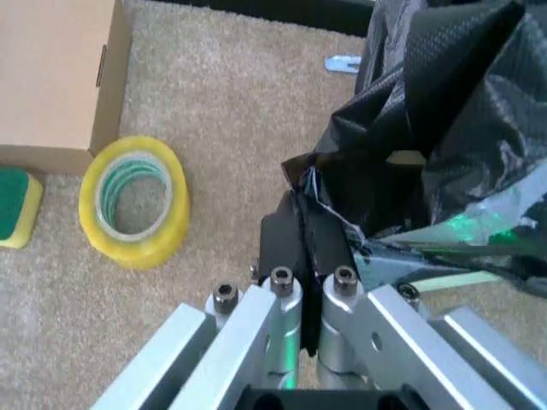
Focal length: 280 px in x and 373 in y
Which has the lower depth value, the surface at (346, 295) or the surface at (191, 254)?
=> The surface at (346, 295)
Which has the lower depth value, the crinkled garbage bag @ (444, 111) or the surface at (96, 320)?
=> The crinkled garbage bag @ (444, 111)
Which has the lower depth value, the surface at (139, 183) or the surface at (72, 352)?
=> The surface at (72, 352)
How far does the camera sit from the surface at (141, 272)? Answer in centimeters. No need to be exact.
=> 34 cm
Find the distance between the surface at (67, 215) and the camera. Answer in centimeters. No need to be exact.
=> 34 cm
